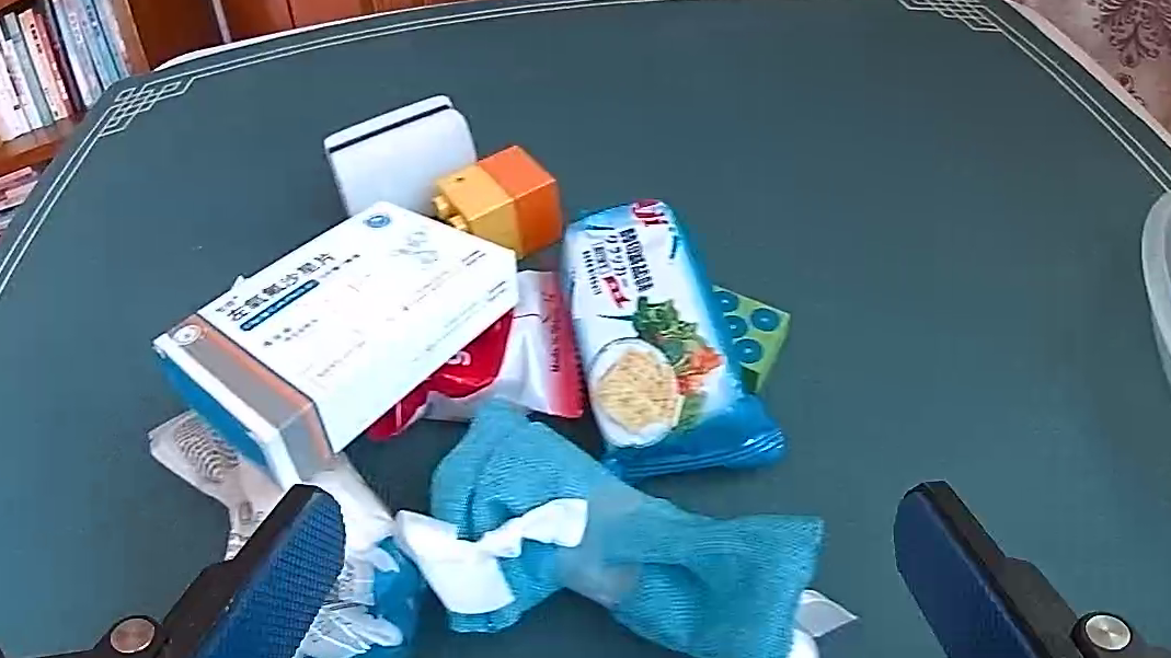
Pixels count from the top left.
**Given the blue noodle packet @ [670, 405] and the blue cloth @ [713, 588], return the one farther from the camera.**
The blue noodle packet, I'd say.

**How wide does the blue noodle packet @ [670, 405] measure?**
Best guess: 1.7 inches.

